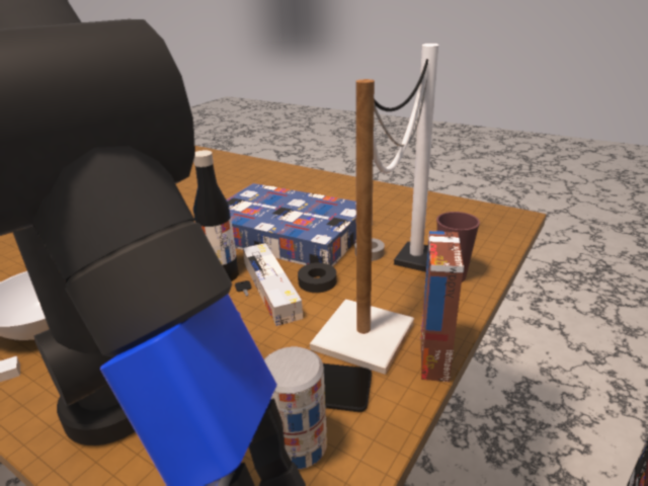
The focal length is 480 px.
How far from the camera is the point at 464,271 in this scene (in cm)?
81.4

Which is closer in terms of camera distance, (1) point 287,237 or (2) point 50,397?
(2) point 50,397

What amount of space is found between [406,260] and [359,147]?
1.167 feet

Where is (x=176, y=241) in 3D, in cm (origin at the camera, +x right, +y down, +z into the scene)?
(-6.6, -0.1, 21.6)

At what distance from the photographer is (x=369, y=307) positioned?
67.3 cm

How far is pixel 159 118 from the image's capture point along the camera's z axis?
22.0 cm

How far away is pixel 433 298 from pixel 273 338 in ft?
0.867

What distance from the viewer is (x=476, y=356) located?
1.921m

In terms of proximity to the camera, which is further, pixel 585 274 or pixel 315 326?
pixel 585 274

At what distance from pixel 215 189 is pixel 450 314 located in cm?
42.5

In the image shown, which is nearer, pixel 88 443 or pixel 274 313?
pixel 88 443

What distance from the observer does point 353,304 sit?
2.484ft

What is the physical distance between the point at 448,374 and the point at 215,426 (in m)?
0.477

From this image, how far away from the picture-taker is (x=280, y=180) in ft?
4.198

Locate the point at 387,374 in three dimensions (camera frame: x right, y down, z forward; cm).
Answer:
(8.5, 17.6, 64.2)

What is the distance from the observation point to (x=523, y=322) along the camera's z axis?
6.887ft

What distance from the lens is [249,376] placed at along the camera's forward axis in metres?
0.250
